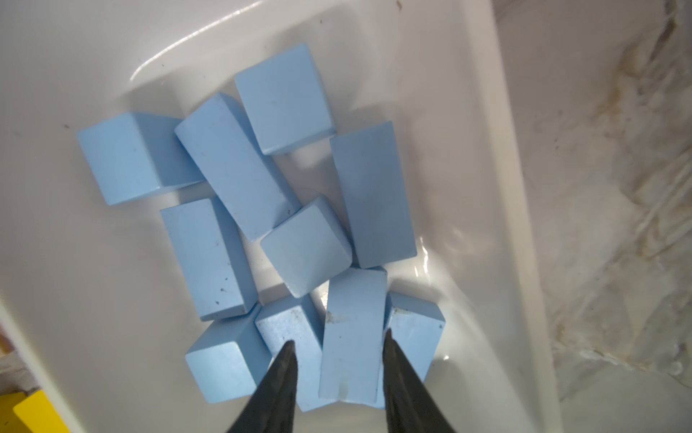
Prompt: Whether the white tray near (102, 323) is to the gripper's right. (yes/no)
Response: No

